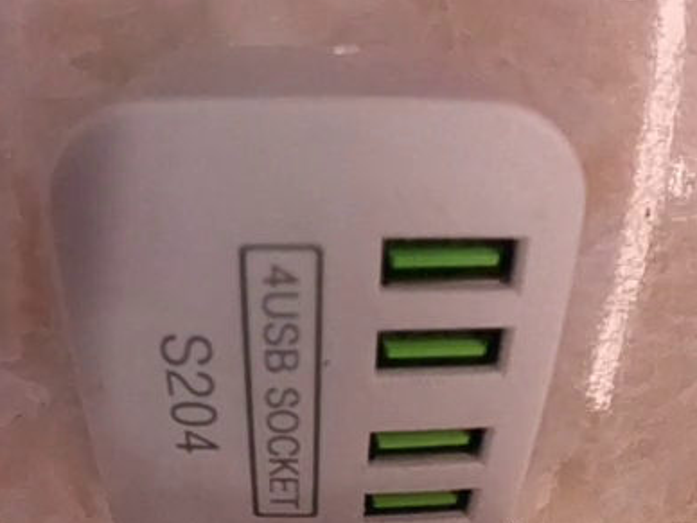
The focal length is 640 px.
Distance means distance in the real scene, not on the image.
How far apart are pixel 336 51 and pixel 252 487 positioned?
5.24 inches

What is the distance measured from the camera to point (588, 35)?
6.47 inches

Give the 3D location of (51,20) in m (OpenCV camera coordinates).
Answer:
(-0.089, -0.072, 0.166)

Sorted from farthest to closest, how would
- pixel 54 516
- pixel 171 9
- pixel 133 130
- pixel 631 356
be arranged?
pixel 54 516, pixel 631 356, pixel 171 9, pixel 133 130

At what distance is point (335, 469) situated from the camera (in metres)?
0.063

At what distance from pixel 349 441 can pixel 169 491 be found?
2.0 centimetres

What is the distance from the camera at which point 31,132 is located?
6.96 inches

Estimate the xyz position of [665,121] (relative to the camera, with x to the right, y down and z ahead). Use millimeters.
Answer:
(95, -40, 171)

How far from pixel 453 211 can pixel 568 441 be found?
0.177 m

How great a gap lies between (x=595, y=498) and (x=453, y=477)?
7.05 inches

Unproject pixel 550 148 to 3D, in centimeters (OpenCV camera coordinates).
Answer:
(1.7, -1.0, 5.2)

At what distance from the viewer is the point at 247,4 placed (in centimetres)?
16.5

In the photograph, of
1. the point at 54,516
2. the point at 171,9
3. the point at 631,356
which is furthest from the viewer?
the point at 54,516

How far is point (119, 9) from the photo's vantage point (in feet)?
0.543

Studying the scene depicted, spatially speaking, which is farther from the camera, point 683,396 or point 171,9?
point 683,396

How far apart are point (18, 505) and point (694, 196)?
27.3 centimetres

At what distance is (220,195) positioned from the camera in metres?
0.051

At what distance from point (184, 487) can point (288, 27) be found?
136 millimetres

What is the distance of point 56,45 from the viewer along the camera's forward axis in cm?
16.9

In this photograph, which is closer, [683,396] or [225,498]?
[225,498]

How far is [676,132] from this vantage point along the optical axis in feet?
0.563

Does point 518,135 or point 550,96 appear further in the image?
point 550,96

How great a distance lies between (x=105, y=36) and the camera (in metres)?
0.168
